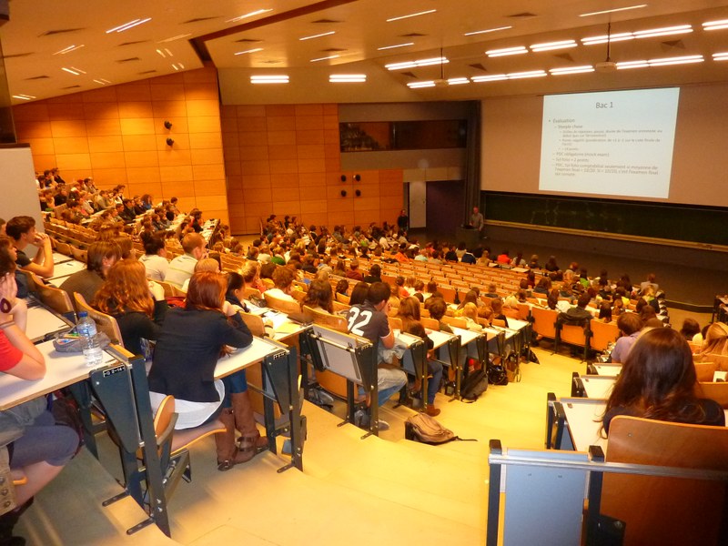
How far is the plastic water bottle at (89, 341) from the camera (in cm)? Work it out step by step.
Edges: (81, 311), (97, 366)
Actual span: about 30.2 cm
Span in pixels = sqrt((97 - 81)^2 + (366 - 311)^2) = 57 px
Focal length: about 520 px
Depth = focal length * actual span / span in pixels = 520 * 30.2 / 57 = 275.5 cm
